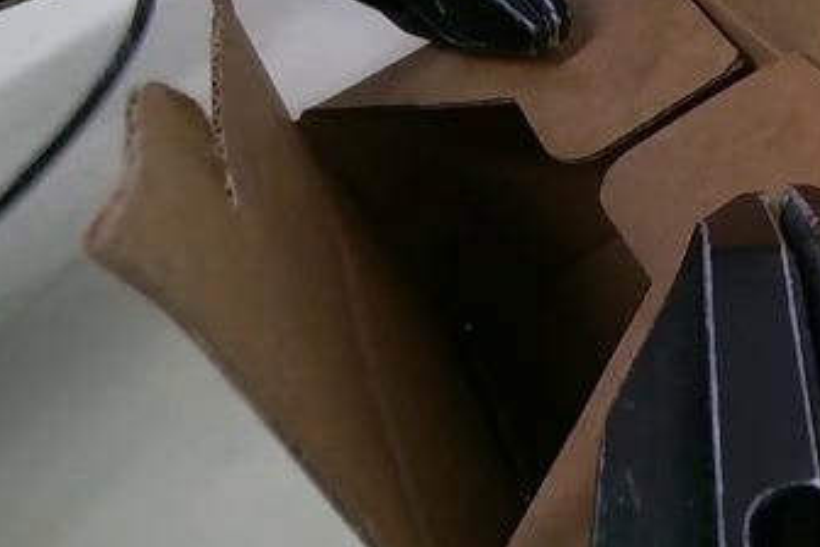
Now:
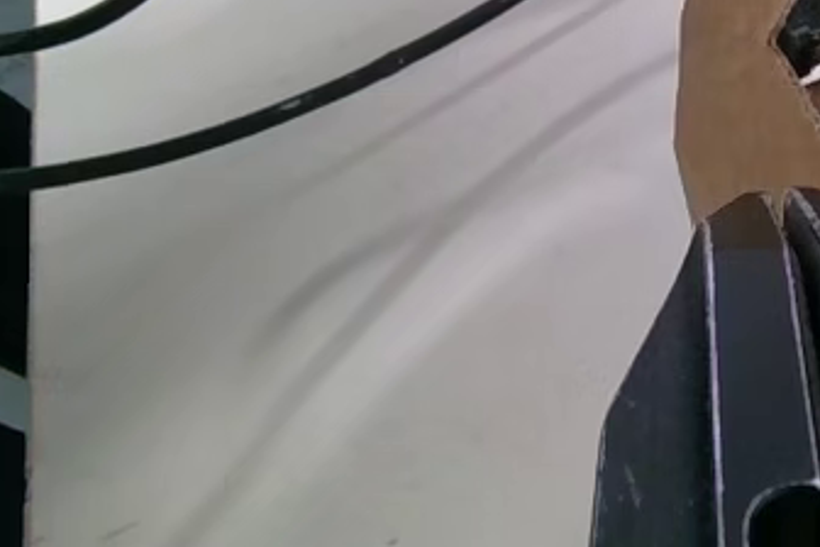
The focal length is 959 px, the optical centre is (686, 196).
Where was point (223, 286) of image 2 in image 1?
[19, 347]
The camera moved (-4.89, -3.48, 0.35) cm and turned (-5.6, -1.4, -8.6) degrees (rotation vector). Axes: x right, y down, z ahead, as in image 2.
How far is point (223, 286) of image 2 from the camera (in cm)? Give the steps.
Match in image 1: (19, 347)
Lens distortion: small
Without the rotation = (19, 347) rotated by (5.6, 1.4, 8.6) degrees = (49, 154)
Shift in x = 49 - 223 = -174 px
Pixels from centre = 49 - 686 = -637 px
Depth = (focal length * move right - pixels from centre * move ahead) / shift = (959 * (-4.89) - (-637) * 0.35) / (-174) = (-4689.51 - (-222.95)) / (-174) = -4466.56 / (-174) = 25.7 cm
